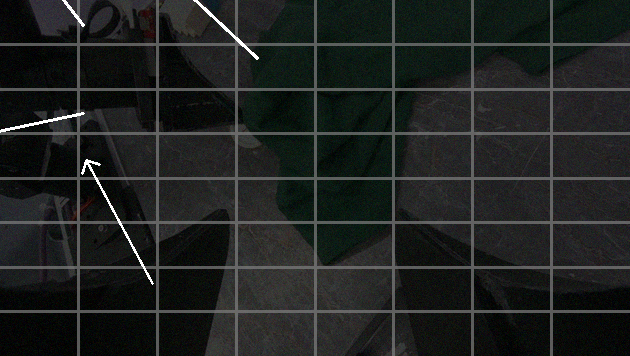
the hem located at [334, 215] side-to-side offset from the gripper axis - 2.1 cm to the right
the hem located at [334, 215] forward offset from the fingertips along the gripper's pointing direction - 7.5 cm
